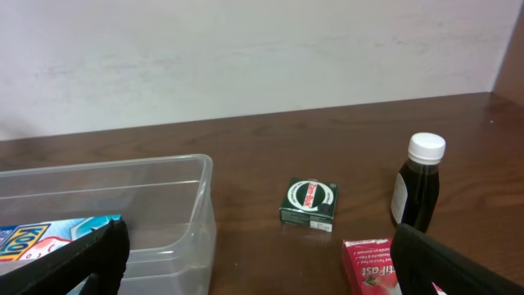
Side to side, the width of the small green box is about 2.4 inches.
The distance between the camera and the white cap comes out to 9.7 inches.
